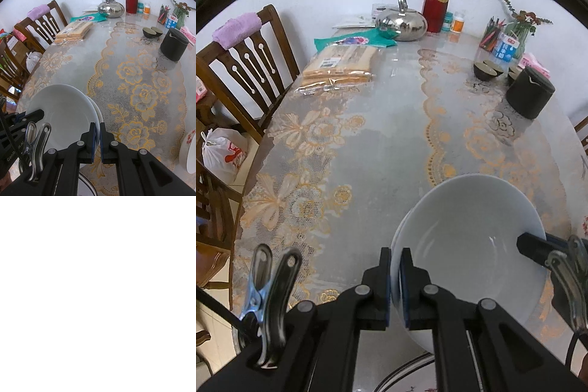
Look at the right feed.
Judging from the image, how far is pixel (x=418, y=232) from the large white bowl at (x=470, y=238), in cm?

~5.1 centimeters

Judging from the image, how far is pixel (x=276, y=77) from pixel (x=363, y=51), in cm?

~52.3 centimeters

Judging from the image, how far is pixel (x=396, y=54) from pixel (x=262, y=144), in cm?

~36.1 centimeters

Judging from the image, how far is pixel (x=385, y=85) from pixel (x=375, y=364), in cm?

~41.7 centimeters

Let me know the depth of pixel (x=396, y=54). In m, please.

~0.353 meters

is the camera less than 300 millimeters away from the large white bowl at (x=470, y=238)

yes

